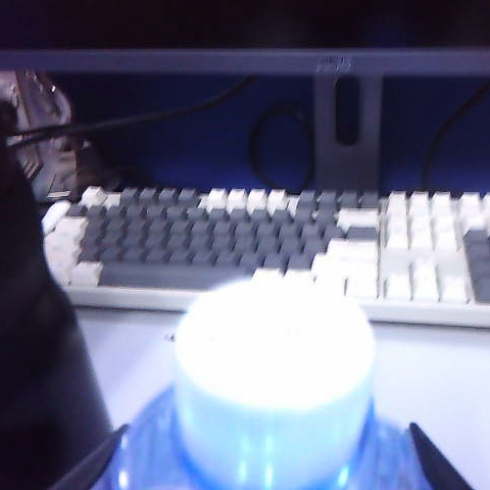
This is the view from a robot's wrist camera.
In 3D, how far are the fingertips from the keyboard at (288, 245)? No need to be exact. Tell me briefly. Answer: About 28 cm straight-line.
